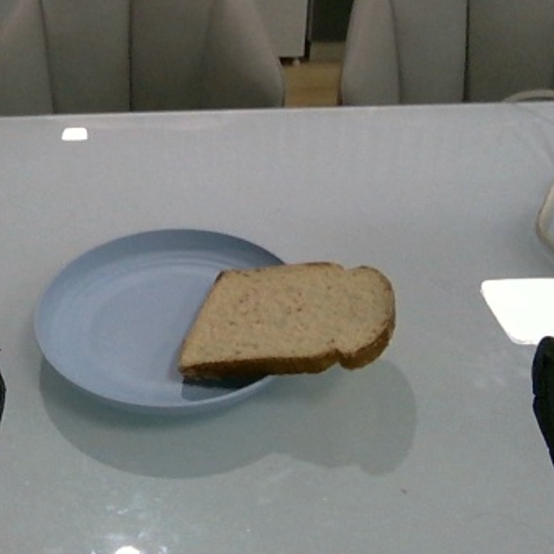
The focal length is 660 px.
Prompt: Find the true width of the bread @ column 294, row 317.
Response: Just about 5.3 in.

Prompt: How far away from the viewer does the plate @ column 115, row 313 sit?
Response: I'd say 19.6 in.

